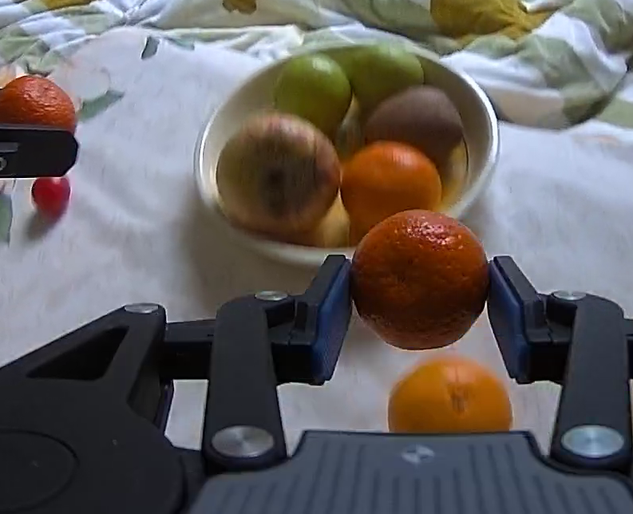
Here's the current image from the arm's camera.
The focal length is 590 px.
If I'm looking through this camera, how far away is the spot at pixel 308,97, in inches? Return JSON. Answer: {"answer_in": 15}
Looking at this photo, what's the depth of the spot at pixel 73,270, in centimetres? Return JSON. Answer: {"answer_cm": 38}
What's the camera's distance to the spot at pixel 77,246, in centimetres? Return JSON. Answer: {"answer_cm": 39}
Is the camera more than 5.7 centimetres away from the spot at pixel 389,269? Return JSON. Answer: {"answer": true}
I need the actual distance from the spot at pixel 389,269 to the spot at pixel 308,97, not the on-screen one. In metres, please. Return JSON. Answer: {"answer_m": 0.27}
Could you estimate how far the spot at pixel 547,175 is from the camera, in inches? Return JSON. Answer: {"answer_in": 14}
